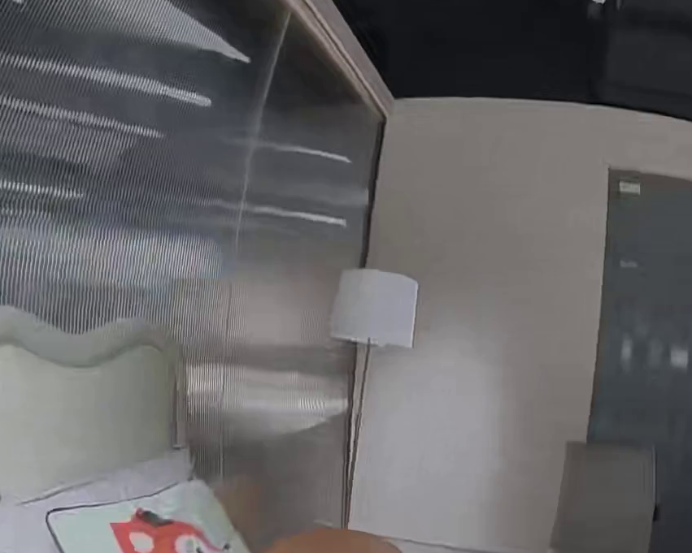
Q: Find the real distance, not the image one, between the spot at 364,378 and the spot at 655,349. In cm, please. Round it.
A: 166 cm
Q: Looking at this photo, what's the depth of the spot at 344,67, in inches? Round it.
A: 95 in
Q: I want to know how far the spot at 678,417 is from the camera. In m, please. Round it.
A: 1.96 m
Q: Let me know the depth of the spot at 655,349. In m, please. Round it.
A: 2.09 m
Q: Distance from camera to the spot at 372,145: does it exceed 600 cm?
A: nope
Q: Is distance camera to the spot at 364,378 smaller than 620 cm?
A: yep
